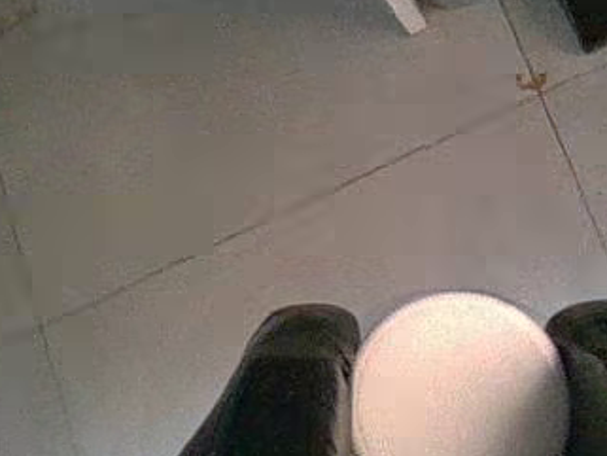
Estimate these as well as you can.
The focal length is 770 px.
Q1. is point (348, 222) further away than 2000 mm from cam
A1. no

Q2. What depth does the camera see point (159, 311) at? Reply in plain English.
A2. I'd say 801 mm.

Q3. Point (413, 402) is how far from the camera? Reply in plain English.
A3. Depth: 86 mm.

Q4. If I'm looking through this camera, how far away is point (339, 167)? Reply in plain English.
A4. Point (339, 167) sits about 737 mm away.

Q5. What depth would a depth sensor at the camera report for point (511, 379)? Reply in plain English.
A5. The depth is 86 mm.

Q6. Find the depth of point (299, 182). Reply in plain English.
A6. Its depth is about 753 mm.

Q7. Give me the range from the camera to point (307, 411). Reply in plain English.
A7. That's 75 mm.

